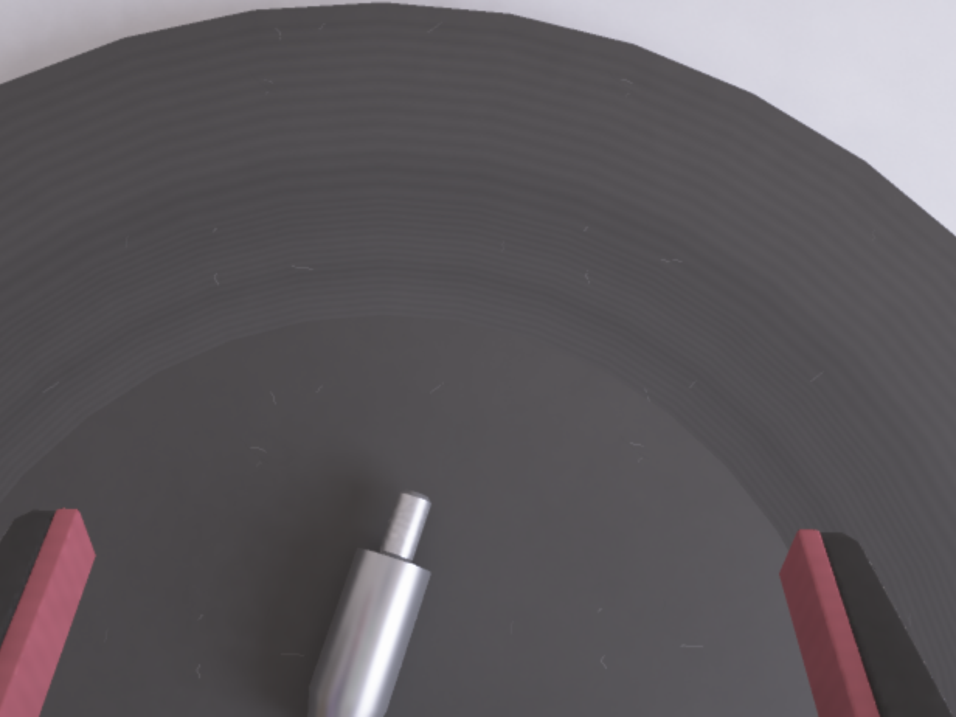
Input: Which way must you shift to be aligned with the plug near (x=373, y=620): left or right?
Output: left
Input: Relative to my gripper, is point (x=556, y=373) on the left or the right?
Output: right
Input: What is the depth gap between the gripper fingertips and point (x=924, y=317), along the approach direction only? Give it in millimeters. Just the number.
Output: 63
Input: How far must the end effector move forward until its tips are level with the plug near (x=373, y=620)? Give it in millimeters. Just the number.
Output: 16
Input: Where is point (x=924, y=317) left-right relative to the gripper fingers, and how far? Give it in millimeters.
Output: right 81
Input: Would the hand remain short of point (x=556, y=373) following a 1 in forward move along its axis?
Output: Yep
